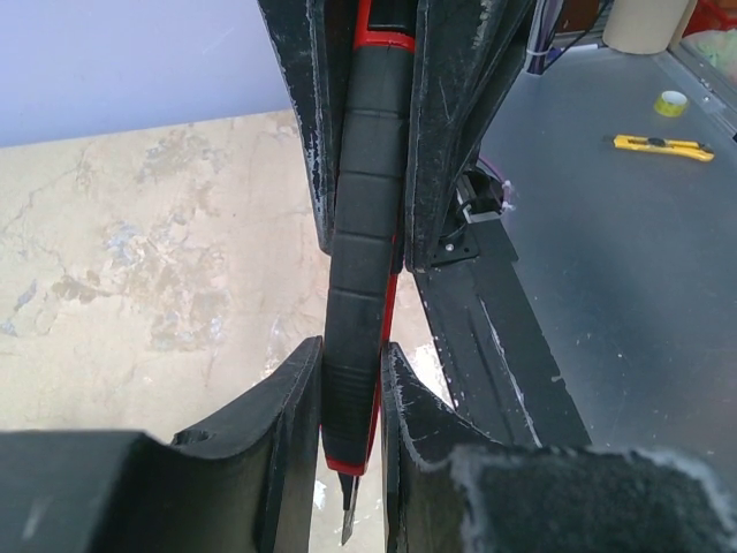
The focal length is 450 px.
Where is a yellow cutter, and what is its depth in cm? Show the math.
Position in the image: (662, 146)
Edge pixels: (613, 138), (713, 153)
Apparent size = sqrt((713 - 613)**2 + (153 - 138)**2) = 101 px
Real size ~ 13.3 cm
Depth = focal length * real size / apparent size = 450 * 13.3 / 101 = 59.3 cm
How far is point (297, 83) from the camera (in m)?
0.108
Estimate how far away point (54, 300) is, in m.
0.506
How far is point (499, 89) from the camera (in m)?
0.138
